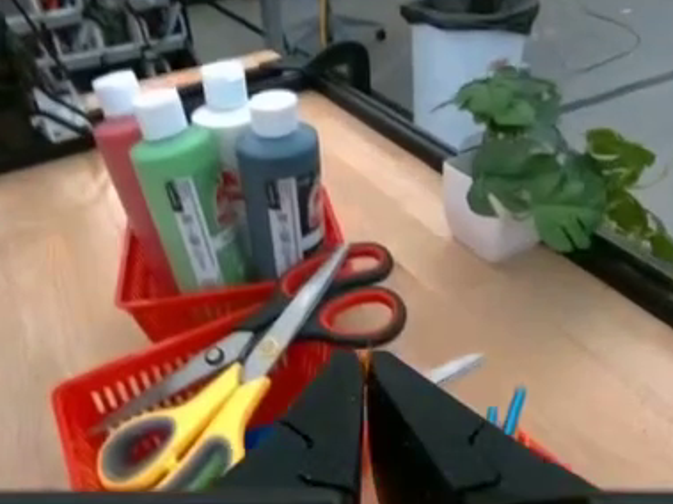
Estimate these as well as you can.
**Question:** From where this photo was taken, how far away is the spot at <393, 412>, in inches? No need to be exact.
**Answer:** 3

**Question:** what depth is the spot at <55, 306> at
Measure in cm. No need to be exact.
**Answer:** 44

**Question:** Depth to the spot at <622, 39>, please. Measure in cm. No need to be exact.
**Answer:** 319

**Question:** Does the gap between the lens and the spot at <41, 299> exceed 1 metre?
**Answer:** no

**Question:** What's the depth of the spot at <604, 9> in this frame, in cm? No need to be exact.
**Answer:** 361

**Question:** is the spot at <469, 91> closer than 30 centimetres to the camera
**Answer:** no

